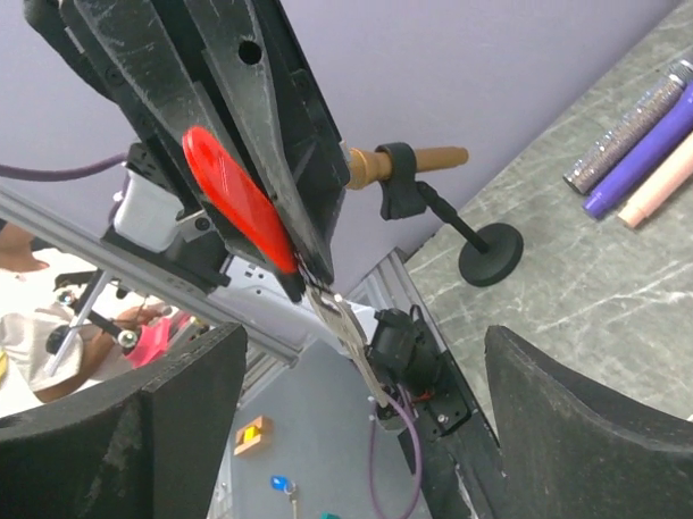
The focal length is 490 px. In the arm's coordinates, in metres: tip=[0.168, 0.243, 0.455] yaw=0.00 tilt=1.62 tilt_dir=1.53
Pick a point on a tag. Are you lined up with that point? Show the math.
Tag: at (234, 193)
Where the gripper would land if lowered vertically: (363, 332)
Gap right in the image ≈ 0.009 m, ignoring height (the point only appears left of the landing spot because of the viewpoint)
Gap up in the image ≈ 0.005 m
Image right, in the arm's axes = (cos(yaw), sin(yaw)) = (cos(0.00), sin(0.00)) = (1.000, 0.000)
Image up, in the arm's axes = (-sin(yaw), cos(yaw)) = (0.000, 1.000)
Move = gap right × image right + gap up × image up = 0.009 × (1.000, 0.000) + 0.005 × (0.000, 1.000) = (0.009, 0.005) m
Goal = tip + move = (0.168, 0.243) + (0.009, 0.005) = (0.177, 0.248) m
Distance to move = √(0.009² + 0.005²) = 0.010 m
Lined up (within 0.02 m)? 0.010 < 0.02, so yes
